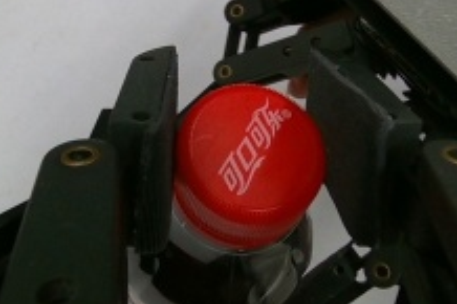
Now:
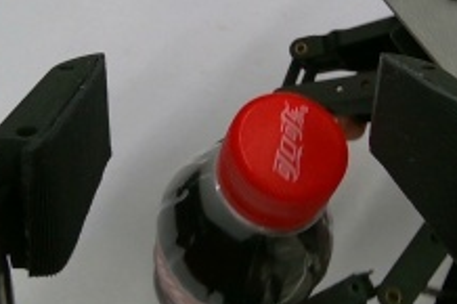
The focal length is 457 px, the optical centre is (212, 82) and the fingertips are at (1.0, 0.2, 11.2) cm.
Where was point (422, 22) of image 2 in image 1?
out of view
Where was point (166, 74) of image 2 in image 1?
[107, 53]
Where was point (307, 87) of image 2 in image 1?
[250, 54]
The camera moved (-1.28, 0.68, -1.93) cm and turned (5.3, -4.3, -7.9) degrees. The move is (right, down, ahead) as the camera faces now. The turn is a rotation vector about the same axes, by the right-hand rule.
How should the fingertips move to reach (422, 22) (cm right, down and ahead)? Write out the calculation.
Match in image 1: out of view, so can't triangulate
Depth ≈ 11.4 cm
Right of the camera = (x − centre x) × depth ÷ focal length = (422 − 212) × 11.4 ÷ 457 = 5.2 cm
Down from the camera = (y − centre y) × depth ÷ focal length = (22 − 82) × 11.4 ÷ 457 = -1.5 cm
From the fingertips = (right, down, depth) − fingertips = (5.2, -1.5, 11.4) − (1.0, 0.2, 11.2) = (4.2, -1.7, 0.2) cm
Would closing now pinch that exact spot? maybe
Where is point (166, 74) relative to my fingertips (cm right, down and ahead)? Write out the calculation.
Match in image 1: (107, 53)
Lens distortion: small
With the camera's turn undone = (107, 53) rotated by (-5.3, 4.3, 7.9) degrees = (145, 84)
Disparity in x = 145 − 166 = -21 px
Pixels from centre = 145 − 212 = -67 px
Depth = (focal length × move right − pixels from centre × move ahead) ÷ disparity = (457 × (-1.28) − (-67) × (-1.93)) ÷ (-21) = (-584.96 − 129.31) ÷ (-21) = -714.27 ÷ (-21) = 34.0 cm
Right of the camera = (x − centre x) × depth ÷ focal length = (166 − 212) × 34.0 ÷ 457 = -3.4 cm
Down from the camera = (y − centre y) × depth ÷ focal length = (74 − 82) × 34.0 ÷ 457 = -0.6 cm
From the fingertips = (right, down, depth) − fingertips = (-3.4, -0.6, 34.0) − (1.0, 0.2, 11.2) = (-4.4, -0.8, 22.8) cm
Would closing now pinch that exact spot? no
